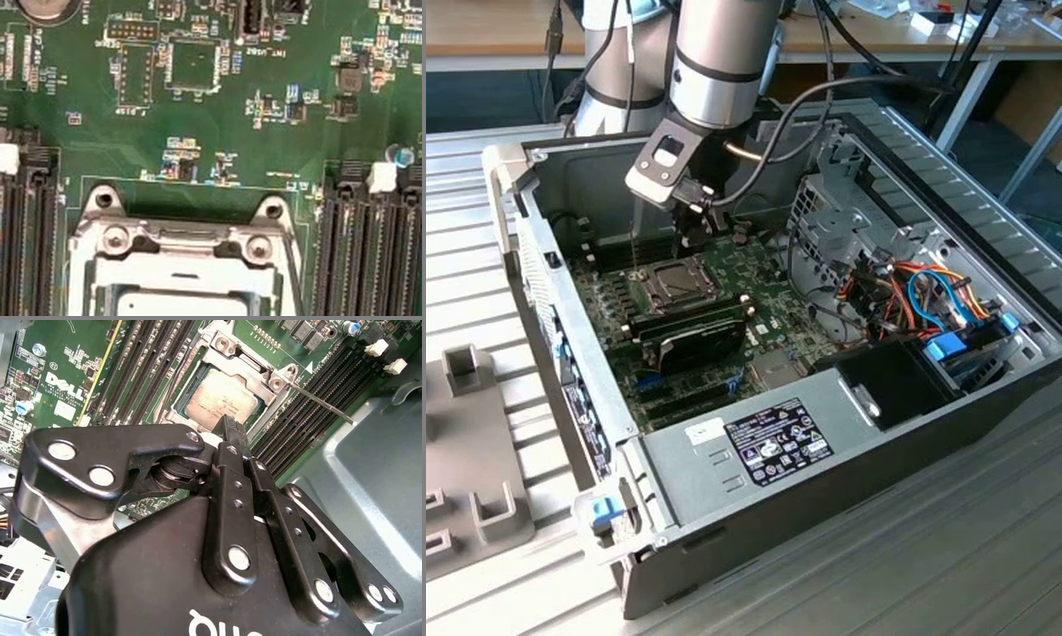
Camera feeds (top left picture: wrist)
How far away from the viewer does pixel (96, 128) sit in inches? 8.2
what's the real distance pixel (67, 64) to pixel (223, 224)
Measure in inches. 2.9
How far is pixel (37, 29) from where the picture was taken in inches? 8.1
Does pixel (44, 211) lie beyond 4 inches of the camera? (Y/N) Y
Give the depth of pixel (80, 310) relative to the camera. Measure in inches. 8.2
